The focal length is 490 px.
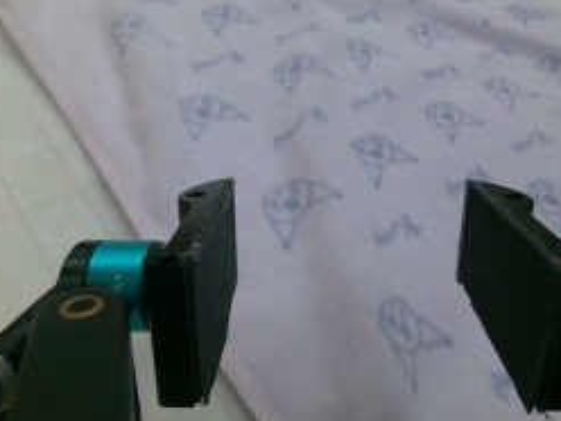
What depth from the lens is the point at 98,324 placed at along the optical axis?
0.212ft

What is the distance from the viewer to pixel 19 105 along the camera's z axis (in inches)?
7.49

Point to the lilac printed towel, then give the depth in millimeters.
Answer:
(455,114), 237 millimeters

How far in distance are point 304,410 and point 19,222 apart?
104 millimetres

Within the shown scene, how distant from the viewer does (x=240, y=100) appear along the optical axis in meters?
0.215

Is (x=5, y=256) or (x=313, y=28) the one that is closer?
(x=5, y=256)

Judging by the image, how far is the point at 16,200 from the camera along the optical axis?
16.2 centimetres

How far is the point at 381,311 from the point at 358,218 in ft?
0.125

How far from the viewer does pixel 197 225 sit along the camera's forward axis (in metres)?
0.083

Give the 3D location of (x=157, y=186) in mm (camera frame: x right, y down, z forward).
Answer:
(-43, -9, 175)

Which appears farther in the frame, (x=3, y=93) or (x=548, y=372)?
(x=3, y=93)

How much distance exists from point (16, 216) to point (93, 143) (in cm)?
4.0

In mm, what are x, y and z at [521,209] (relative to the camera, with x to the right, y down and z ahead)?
(44, 0, 87)

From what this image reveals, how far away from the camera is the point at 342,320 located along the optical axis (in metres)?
0.151

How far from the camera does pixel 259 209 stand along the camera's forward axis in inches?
6.90

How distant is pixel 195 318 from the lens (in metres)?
0.074

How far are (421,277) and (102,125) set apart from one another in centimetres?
13.1

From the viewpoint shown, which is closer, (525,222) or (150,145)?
(525,222)
